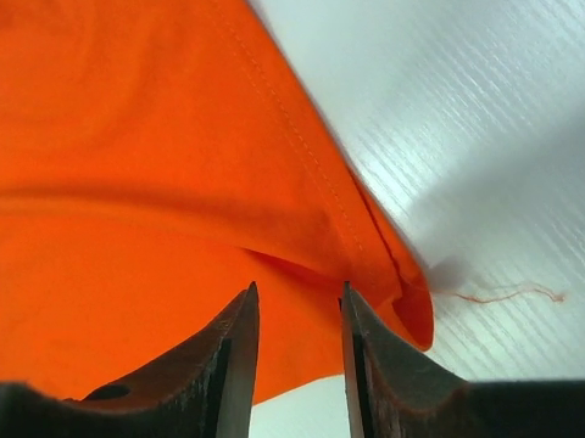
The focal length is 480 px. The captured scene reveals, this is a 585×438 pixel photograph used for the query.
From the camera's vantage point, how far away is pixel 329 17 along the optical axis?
7.44 inches

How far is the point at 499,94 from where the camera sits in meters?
0.162

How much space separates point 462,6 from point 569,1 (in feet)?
0.109

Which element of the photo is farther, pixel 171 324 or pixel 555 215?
pixel 171 324

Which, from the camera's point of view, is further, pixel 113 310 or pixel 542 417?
pixel 113 310

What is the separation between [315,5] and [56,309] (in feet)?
0.932

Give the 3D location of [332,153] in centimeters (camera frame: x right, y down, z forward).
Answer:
(1.7, -2.7, 20.1)

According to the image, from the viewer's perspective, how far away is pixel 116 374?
1.089 feet

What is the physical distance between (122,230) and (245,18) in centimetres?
14.6

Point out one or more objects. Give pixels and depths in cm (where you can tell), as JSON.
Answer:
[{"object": "loose orange thread", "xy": [511, 297]}, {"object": "table", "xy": [560, 124], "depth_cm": 15.4}]

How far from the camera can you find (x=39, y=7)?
0.909ft

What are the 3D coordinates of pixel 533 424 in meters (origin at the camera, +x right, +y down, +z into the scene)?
(0.016, 0.014, 0.030)

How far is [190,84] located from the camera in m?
0.231

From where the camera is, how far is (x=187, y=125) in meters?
0.239

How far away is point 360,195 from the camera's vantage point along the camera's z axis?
0.198 meters

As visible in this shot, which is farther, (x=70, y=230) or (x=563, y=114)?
(x=70, y=230)

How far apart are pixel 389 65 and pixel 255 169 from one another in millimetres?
77

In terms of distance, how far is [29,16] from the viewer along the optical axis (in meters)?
0.284
